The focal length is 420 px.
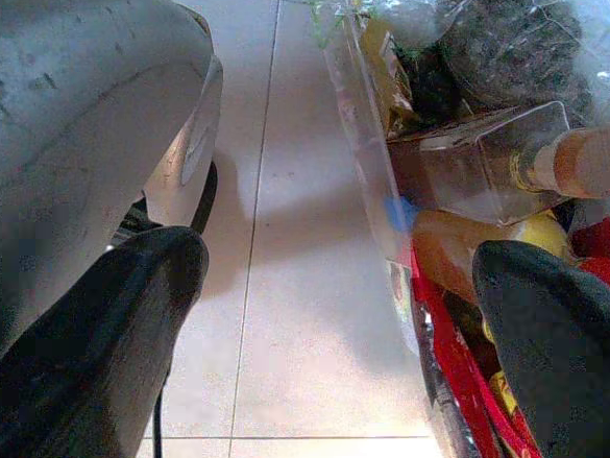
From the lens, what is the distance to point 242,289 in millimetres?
606

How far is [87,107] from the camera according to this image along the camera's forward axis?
0.283 ft

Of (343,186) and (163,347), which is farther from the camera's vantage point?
(343,186)

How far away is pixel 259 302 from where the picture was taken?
611 millimetres

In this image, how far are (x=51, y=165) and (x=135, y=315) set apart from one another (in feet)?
0.124

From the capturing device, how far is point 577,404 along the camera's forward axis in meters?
0.070

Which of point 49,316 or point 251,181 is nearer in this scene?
point 49,316

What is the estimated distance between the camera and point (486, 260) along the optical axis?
0.098 m

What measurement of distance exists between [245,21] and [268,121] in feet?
0.456

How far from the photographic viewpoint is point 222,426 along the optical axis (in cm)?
62.7

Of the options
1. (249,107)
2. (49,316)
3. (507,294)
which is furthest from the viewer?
(249,107)

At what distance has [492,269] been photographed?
0.095 m

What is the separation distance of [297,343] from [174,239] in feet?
1.857

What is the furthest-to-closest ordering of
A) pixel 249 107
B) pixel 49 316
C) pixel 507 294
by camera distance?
pixel 249 107 → pixel 507 294 → pixel 49 316

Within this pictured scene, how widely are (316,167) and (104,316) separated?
0.557 m

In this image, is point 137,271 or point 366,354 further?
point 366,354

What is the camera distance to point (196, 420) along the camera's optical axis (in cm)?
62.0

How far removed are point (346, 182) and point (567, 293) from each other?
547 millimetres

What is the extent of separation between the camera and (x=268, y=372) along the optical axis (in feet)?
2.050

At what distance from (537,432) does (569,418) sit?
0.037 ft

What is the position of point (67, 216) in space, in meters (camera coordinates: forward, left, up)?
(0.088, 0.050, 0.003)

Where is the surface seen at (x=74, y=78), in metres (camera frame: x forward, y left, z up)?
(0.080, 0.044, 0.029)

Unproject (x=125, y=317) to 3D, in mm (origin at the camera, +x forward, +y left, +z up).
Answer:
(63, 27, -13)
